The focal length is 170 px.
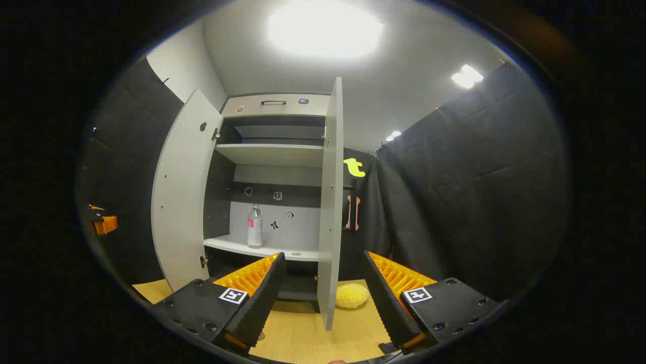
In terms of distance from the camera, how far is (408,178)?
111.2 cm

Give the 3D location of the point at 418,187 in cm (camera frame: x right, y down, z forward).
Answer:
(66.8, 1.7, 100.2)

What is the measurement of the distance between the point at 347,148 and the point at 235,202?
1.195 meters

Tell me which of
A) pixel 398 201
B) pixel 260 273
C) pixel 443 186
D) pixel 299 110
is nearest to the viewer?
pixel 260 273

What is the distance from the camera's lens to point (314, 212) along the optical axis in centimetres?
82.0

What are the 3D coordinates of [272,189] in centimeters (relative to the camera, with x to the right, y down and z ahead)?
(-26.5, 2.5, 80.8)

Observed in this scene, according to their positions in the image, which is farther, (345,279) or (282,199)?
(345,279)

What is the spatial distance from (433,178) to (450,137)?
0.319m

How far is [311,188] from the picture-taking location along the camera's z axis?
838 millimetres

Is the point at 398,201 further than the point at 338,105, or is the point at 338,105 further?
the point at 398,201

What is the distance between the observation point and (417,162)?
1.006 m

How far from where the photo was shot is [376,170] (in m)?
1.489

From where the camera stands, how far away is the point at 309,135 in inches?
30.91

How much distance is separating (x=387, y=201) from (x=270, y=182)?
95.2cm

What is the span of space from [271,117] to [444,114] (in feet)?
3.416

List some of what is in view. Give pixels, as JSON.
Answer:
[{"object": "desk", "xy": [303, 333]}, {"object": "edge-on door", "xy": [330, 202]}]

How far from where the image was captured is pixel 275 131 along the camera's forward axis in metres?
0.736

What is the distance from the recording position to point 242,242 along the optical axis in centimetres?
62.4
